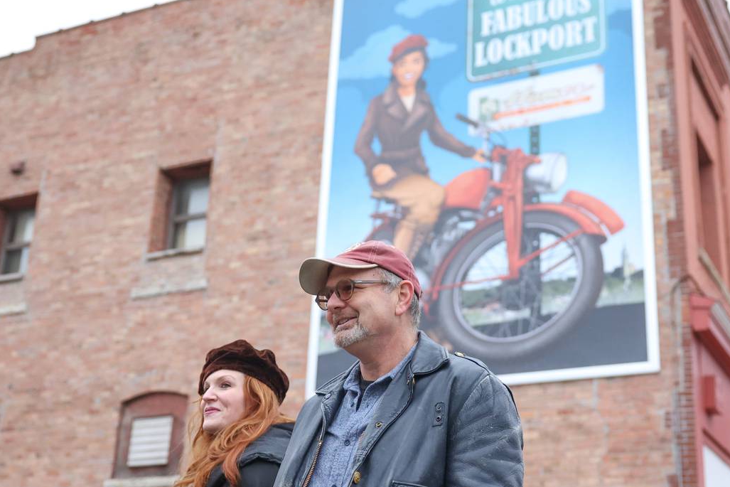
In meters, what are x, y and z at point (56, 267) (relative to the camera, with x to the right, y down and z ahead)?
(-4.92, 0.38, 17.15)

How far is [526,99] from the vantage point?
13991mm

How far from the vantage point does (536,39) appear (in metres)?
14.3

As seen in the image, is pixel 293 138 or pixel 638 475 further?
pixel 293 138

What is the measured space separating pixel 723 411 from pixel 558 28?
545 centimetres

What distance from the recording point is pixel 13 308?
17.1m

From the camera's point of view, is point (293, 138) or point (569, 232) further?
point (293, 138)

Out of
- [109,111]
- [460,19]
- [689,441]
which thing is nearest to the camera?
[689,441]

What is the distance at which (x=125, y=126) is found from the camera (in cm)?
1764

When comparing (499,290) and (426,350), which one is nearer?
(426,350)

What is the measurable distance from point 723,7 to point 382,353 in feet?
52.8

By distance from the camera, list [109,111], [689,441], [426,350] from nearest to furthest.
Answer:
[426,350] → [689,441] → [109,111]

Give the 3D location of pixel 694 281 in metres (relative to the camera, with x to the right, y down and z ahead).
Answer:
(3.94, 0.45, 12.54)

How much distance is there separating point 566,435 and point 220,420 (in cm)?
831

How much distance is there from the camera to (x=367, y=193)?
48.5ft

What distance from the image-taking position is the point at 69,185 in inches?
698

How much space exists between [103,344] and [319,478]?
520 inches

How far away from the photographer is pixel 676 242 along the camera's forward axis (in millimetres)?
12487

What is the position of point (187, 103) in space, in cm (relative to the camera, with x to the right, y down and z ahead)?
(-286, -226, 1721)

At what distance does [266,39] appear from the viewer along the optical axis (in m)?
17.0

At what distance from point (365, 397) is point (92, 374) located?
13.1m

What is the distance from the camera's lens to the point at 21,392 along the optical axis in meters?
16.5

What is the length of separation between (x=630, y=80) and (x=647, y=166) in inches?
49.0
